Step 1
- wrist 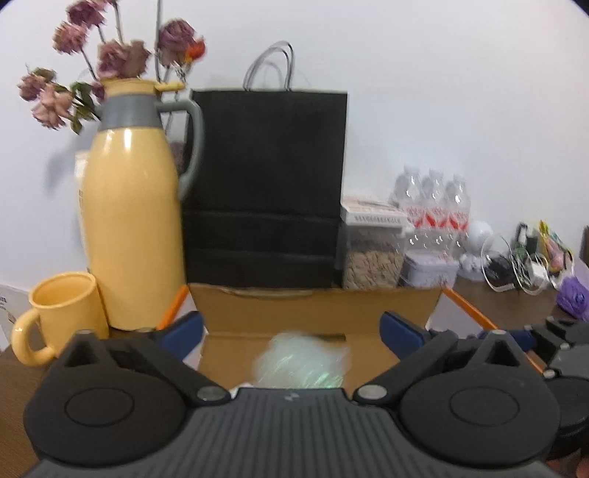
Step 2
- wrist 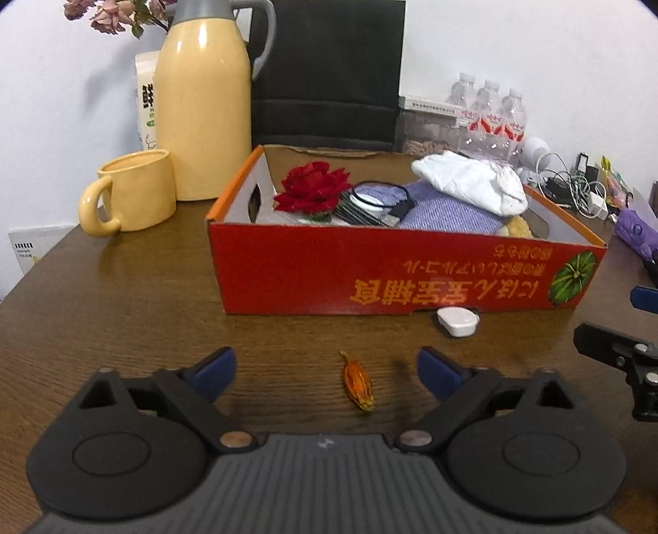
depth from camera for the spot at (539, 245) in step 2 18.3 centimetres
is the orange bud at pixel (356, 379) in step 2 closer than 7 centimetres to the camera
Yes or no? no
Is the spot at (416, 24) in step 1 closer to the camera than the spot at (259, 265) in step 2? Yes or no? no
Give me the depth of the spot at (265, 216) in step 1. 42.7 centimetres
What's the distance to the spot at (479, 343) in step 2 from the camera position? 19.3 centimetres
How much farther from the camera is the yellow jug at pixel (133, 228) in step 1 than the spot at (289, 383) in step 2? 11.1 centimetres
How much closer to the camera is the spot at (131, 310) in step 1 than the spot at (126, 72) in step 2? 16.7 centimetres
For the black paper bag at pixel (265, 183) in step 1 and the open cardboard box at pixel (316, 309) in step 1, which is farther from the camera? the black paper bag
